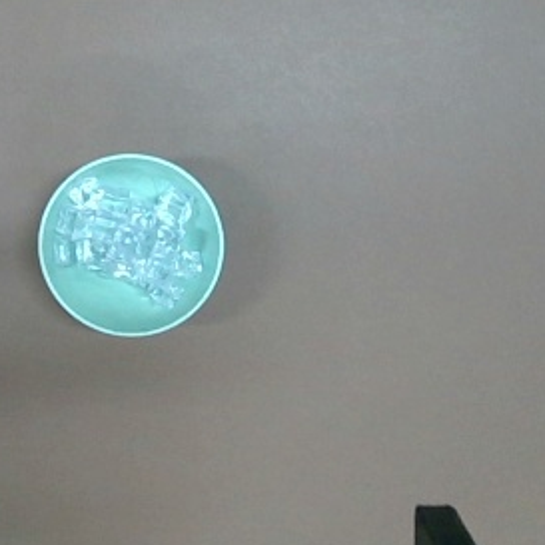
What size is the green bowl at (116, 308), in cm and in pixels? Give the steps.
True size ≈ 13.6 cm
Edge pixels: (38, 245), (222, 245)
Size in the image = 222 - 38 = 184 px
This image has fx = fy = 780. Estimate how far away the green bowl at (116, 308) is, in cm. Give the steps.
Depth = focal length × true size / size in the image = 780 × 13.6 / 184 = 57.7 cm
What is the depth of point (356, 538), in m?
0.66
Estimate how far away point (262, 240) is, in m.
0.62
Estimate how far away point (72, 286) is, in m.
0.58
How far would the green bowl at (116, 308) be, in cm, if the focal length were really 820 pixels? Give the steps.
Depth = focal length × true size / size in the image = 820 × 13.6 / 184 = 60.6 cm
